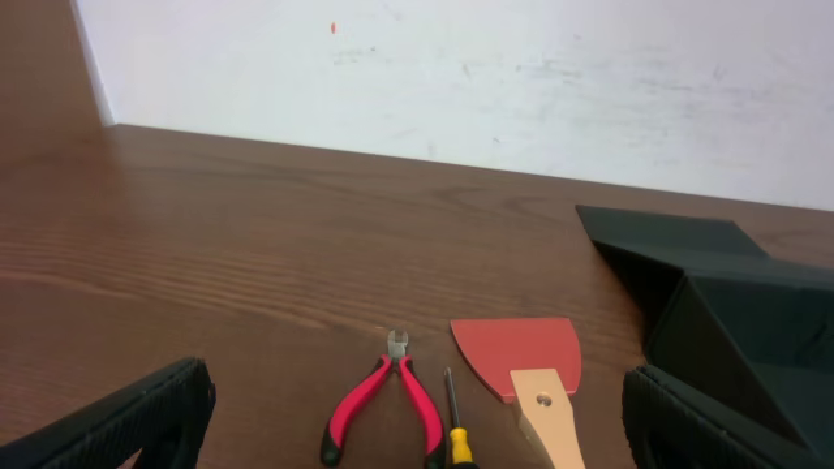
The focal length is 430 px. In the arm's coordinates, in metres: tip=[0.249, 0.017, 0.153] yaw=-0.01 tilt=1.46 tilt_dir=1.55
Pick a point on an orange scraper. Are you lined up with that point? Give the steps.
Orange scraper: pixel (519, 352)
Where the gripper would land, going straight down: below the picture
Error right in the picture ≈ 0.084 m
Error up in the picture ≈ 0.154 m
Picture right, in the arm's axes = (cos(yaw), sin(yaw)) = (cos(-0.01), sin(-0.01)) = (1.000, -0.010)
Picture up, in the arm's axes = (-sin(yaw), cos(yaw)) = (0.010, 1.000)
Move = error right × picture right + error up × picture up = 0.084 × (1.000, -0.010) + 0.154 × (0.010, 1.000) = (0.086, 0.153) m
Goal = tip + move = (0.249, 0.017) + (0.086, 0.153) = (0.335, 0.170) m
Distance to move = √(0.086² + 0.153²) = 0.176 m
Lined up (within 0.02 m)? 0.176 ≥ 0.02, so no
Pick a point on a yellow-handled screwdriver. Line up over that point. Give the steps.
Yellow-handled screwdriver: pixel (461, 442)
Where the gripper would land, going straight down: below the picture
Error right in the picture ≈ 0.037 m
Error up in the picture ≈ 0.082 m
Picture right, in the arm's axes = (cos(yaw), sin(yaw)) = (cos(-0.01), sin(-0.01)) = (1.000, -0.010)
Picture up, in the arm's axes = (-sin(yaw), cos(yaw)) = (0.010, 1.000)
Move = error right × picture right + error up × picture up = 0.037 × (1.000, -0.010) + 0.082 × (0.010, 1.000) = (0.038, 0.082) m
Goal = tip + move = (0.249, 0.017) + (0.038, 0.082) = (0.287, 0.099) m
Distance to move = √(0.038² + 0.082²) = 0.090 m
Lined up to begin with (within 0.02 m)? 0.090 ≥ 0.02, so no
